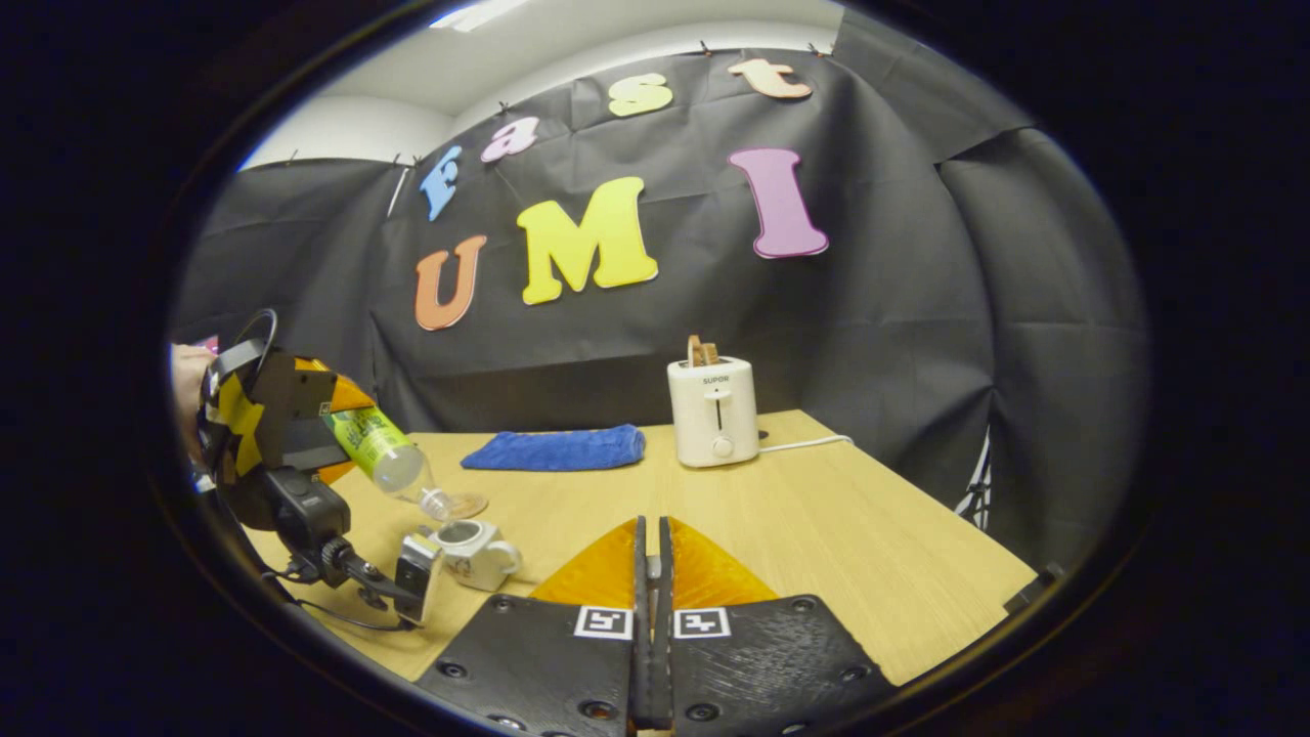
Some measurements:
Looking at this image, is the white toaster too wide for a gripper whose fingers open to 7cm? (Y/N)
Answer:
Y
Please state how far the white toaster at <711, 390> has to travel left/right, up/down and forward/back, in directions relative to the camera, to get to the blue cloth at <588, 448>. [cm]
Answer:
Left by 20.0cm, down by 12.6cm, forward by 12.3cm
